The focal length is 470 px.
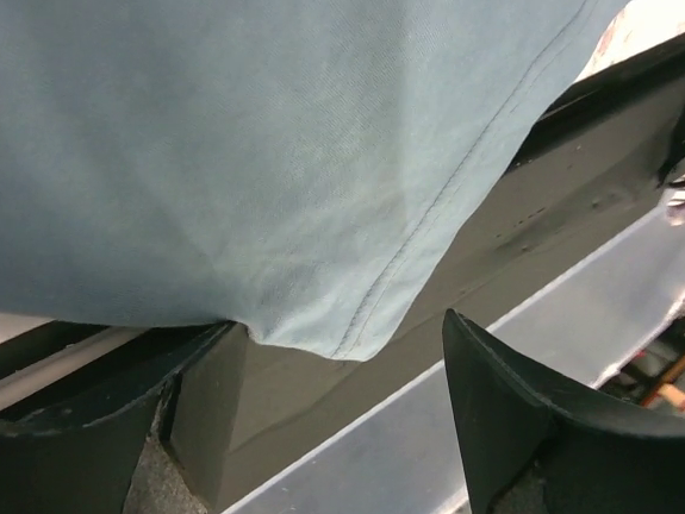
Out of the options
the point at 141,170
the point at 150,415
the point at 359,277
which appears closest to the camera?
the point at 150,415

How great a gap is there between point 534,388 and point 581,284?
12.03 inches

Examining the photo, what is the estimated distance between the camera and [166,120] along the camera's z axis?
3.99 inches

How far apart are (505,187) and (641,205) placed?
0.614ft

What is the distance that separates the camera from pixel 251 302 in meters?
0.146

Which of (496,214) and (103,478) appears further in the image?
(496,214)

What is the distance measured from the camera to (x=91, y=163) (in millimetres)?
97

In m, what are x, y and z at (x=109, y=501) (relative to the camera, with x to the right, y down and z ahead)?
(-0.033, 0.035, 0.066)

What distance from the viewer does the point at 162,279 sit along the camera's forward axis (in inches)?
4.87

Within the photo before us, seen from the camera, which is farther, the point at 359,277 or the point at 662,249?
the point at 662,249

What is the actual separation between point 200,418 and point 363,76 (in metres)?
0.095

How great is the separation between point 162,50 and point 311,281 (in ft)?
0.275

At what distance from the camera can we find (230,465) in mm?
195

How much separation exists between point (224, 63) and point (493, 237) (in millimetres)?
157

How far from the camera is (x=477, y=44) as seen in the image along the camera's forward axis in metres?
0.143

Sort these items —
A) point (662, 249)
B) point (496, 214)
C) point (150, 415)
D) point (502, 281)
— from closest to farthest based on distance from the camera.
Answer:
point (150, 415) < point (496, 214) < point (502, 281) < point (662, 249)

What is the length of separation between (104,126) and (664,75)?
0.883ft

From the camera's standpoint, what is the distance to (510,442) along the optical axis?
0.288ft

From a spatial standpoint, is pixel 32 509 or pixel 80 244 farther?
pixel 80 244

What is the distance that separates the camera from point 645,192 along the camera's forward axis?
312mm

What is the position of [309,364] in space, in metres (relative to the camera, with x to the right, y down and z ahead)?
(-0.013, 0.044, 0.188)

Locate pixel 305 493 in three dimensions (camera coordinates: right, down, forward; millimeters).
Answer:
(-21, 136, 263)

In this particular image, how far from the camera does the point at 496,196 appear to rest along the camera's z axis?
20.2 centimetres
